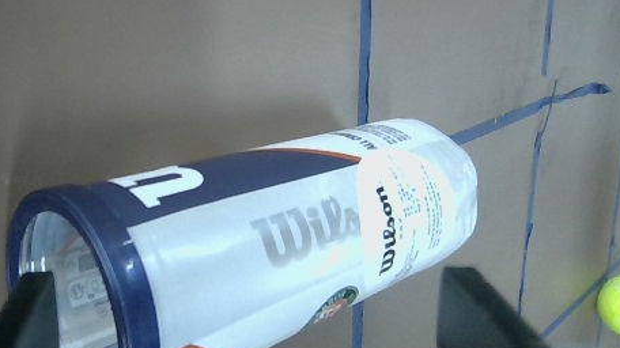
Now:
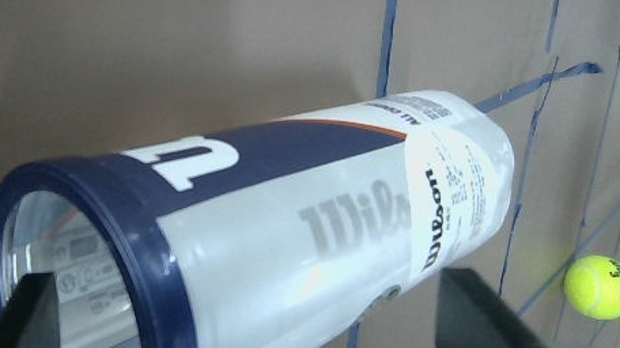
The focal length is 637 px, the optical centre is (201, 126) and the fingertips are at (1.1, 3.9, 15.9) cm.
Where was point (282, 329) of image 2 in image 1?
[235, 317]
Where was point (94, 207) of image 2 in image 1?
[80, 222]
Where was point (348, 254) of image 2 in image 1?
[297, 258]
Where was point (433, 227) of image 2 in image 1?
[384, 236]
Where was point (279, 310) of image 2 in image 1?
[231, 302]
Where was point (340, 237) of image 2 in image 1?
[289, 243]
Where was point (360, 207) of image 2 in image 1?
[309, 218]
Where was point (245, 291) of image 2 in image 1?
[201, 286]
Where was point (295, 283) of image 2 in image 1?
[246, 280]
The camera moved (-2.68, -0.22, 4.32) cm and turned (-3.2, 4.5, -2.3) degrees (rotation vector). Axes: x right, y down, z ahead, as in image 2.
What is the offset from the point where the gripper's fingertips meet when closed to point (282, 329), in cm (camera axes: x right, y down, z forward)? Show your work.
Same point in image 1: (235, 317)
Lens distortion: small
Without the rotation = (235, 317) rotated by (3.2, -4.5, 2.3) degrees = (178, 279)
Disparity in x = 178 - 282 = -104 px
Pixels from centre = 178 - 201 = -23 px
Depth = (focal length · move right - pixels from centre · move ahead) / disparity = (637 · (-2.68) - (-23) · 4.32) / (-104) = (-1707.16 - (-99.36)) / (-104) = -1607.8 / (-104) = 15.5 cm
Right of the camera = (x - centre x) · depth / focal length = (282 - 201) · 15.5 / 637 = 2.0 cm
Down from the camera = (y - centre y) · depth / focal length = (329 - 126) · 15.5 / 637 = 4.9 cm
From the fingertips = (right, down, depth) - fingertips = (2.0, 4.9, 15.5) - (1.1, 3.9, 15.9) = (0.9, 1.0, -0.4) cm
Between the fingers? yes
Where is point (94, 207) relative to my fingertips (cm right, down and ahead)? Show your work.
Same point in image 1: (80, 222)
Lens distortion: small
Without the rotation = (80, 222) rotated by (3.2, -4.5, 2.3) degrees = (25, 181)
Disparity in x = 25 - 94 = -69 px
Pixels from centre = 25 - 201 = -176 px
Depth = (focal length · move right - pixels from centre · move ahead) / disparity = (637 · (-2.68) - (-176) · 4.32) / (-69) = (-1707.16 - (-760.32)) / (-69) = -946.84 / (-69) = 13.7 cm
Right of the camera = (x - centre x) · depth / focal length = (94 - 201) · 13.7 / 637 = -2.3 cm
Down from the camera = (y - centre y) · depth / focal length = (207 - 126) · 13.7 / 637 = 1.7 cm
From the fingertips = (right, down, depth) - fingertips = (-2.3, 1.7, 13.7) - (1.1, 3.9, 15.9) = (-3.4, -2.2, -2.2) cm
Between the fingers? no
